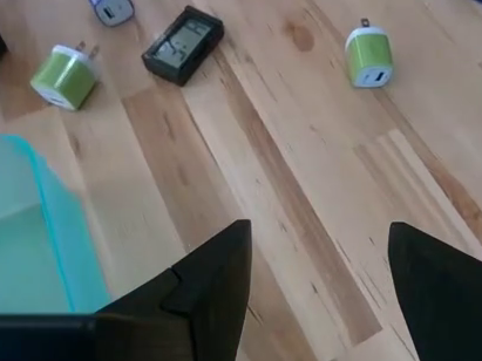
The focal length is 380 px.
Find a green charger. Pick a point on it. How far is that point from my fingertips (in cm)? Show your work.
Where the fingertips would meet: pixel (321, 245), depth ≈ 11.0 cm
Green charger: pixel (368, 56), depth ≈ 27.6 cm
Ahead = object depth - fingertip depth = 27.6 - 11.0 = 16.6 cm
Right of the fingertips ≈ 5.0 cm
Down from the fingertips ≈ -10.8 cm
Distance = √(ahead² + right² + down²) = √(16.6² + 5.0² + (-10.8)²) = 20.4 cm
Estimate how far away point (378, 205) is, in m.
0.263
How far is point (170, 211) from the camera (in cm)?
25.7
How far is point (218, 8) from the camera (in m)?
0.326
